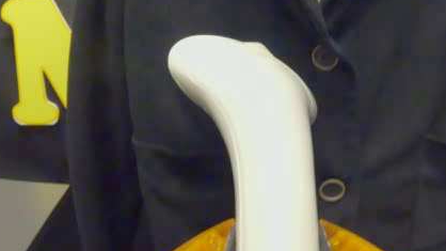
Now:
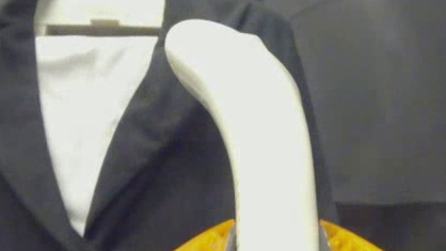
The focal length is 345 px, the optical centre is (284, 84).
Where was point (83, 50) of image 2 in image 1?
out of view
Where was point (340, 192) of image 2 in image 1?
out of view
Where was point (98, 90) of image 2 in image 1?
out of view
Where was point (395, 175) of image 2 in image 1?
out of view
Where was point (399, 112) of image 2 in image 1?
out of view
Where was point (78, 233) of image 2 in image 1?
[314, 12]
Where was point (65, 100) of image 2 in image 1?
out of view
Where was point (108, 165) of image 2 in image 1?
out of view
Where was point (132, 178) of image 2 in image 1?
out of view
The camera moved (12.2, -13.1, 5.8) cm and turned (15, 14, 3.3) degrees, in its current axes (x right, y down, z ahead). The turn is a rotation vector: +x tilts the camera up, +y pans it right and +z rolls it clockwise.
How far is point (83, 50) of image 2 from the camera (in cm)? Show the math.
In image 1: out of view, so can't triangulate
Estimated depth ≈ 27.4 cm
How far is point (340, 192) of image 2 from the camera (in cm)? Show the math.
In image 1: out of view, so can't triangulate
Estimated depth ≈ 56.3 cm
